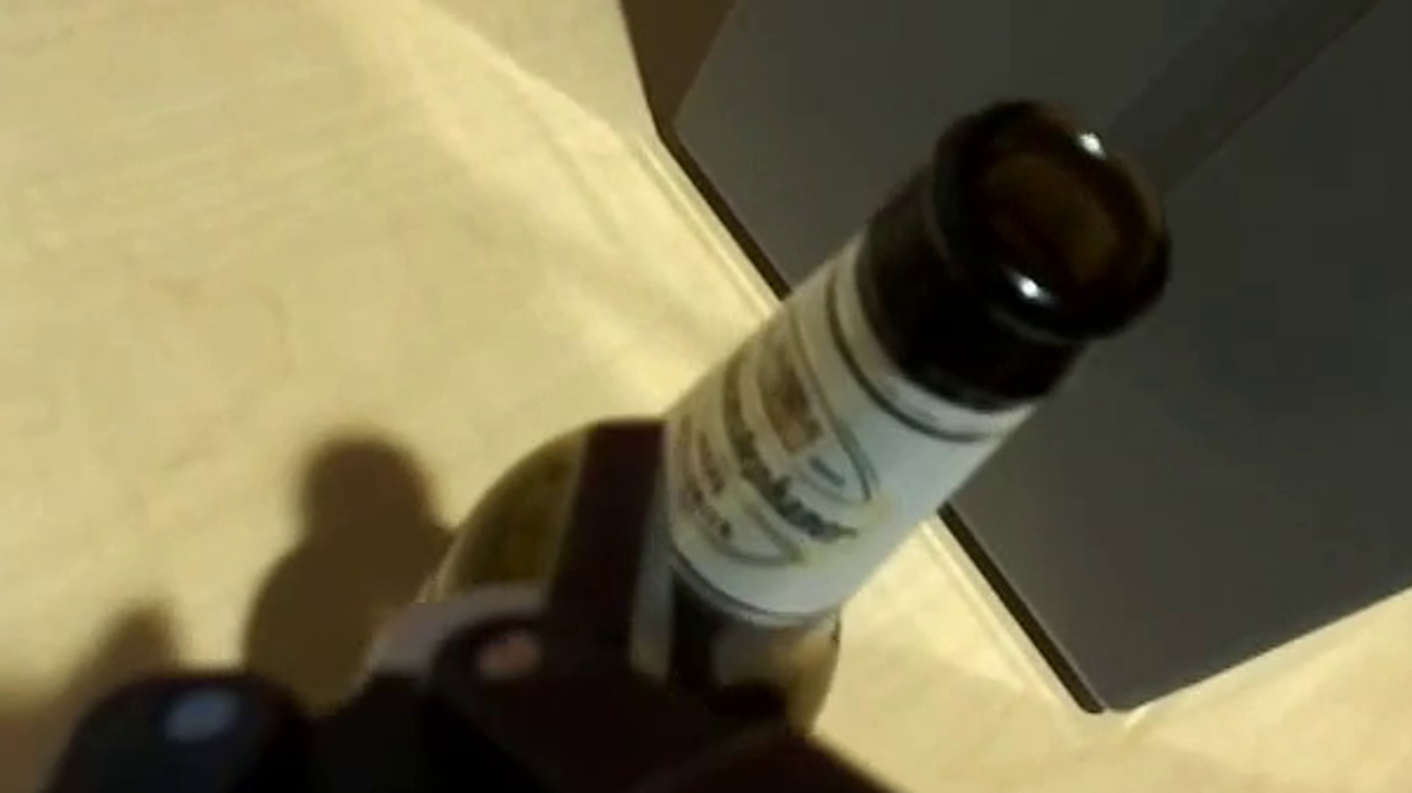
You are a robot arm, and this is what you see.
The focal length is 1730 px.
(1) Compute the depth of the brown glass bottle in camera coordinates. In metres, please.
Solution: Estimated at 0.183 m.
